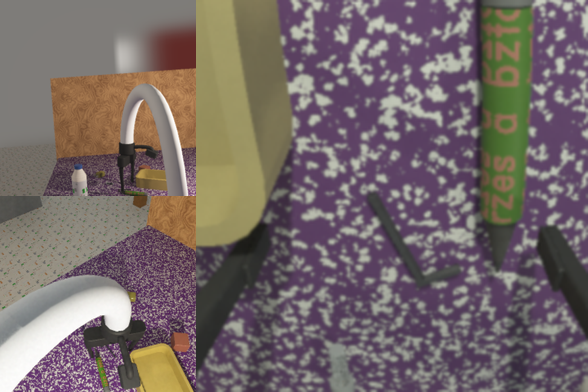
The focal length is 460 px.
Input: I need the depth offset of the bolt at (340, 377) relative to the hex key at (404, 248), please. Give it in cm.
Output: 3.8 centimeters
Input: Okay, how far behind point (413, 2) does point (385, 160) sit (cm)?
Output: 3.0 centimeters
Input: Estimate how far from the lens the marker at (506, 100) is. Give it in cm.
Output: 13.2 centimeters
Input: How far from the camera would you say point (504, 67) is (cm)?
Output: 12.7 centimeters
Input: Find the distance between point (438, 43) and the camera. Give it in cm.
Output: 13.8 centimeters
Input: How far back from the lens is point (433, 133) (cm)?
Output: 15.5 centimeters
